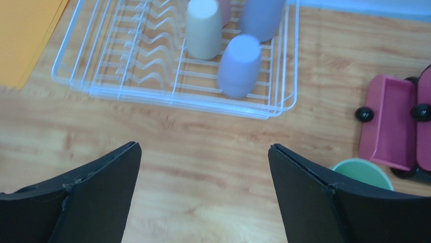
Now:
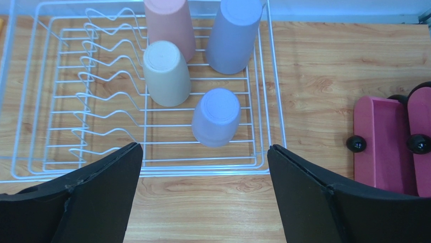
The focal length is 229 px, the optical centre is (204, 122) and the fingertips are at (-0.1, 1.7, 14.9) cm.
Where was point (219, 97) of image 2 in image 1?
[244, 42]
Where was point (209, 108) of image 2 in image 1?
[234, 51]
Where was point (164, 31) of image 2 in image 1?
out of view
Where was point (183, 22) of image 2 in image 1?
out of view
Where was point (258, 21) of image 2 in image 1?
out of view
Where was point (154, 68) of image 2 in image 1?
[195, 13]
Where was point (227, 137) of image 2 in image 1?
[246, 82]
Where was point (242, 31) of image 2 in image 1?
[274, 0]
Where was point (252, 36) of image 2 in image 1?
[282, 8]
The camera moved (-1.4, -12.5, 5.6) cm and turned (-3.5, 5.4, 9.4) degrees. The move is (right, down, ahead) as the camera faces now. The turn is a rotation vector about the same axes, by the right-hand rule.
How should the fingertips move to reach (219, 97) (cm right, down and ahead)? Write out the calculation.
Same point in image 1: (244, 42)
Lens distortion: small
With the camera's turn undone = (244, 42) rotated by (3.5, -5.4, -9.4) degrees = (208, 23)
Shift in y = 23 - 97 = -74 px
Pixels from centre = 23 - 122 = -99 px
Depth = (focal length * move down - pixels from centre * move ahead) / shift = (229 * (-12.5) - (-99) * 5.6) / (-74) = (-2862.5 - (-554.4)) / (-74) = -2308.1 / (-74) = 31.2 cm
Right of the camera = (x - centre x) * depth / focal length = (219 - 204) * 31.2 / 229 = 2.0 cm
Down from the camera = (y - centre y) * depth / focal length = (97 - 122) * 31.2 / 229 = -3.4 cm
Offset = (right, down, depth) - fingertips = (2.0, -3.4, 31.2) - (-0.1, 1.7, 14.9) = (2.1, -5.1, 16.3) cm
Between the fingers? no
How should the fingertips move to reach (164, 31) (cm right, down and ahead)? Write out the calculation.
Same point in image 1: out of view, so can't triangulate
Depth ~ 34.2 cm
Right of the camera = (x - centre x) * depth / focal length = (164 - 204) * 34.2 / 229 = -6.0 cm
Down from the camera = (y - centre y) * depth / focal length = (31 - 122) * 34.2 / 229 = -13.6 cm
Offset = (right, down, depth) - fingertips = (-6.0, -13.6, 34.2) - (-0.1, 1.7, 14.9) = (-5.9, -15.3, 19.3) cm
Between the fingers? no
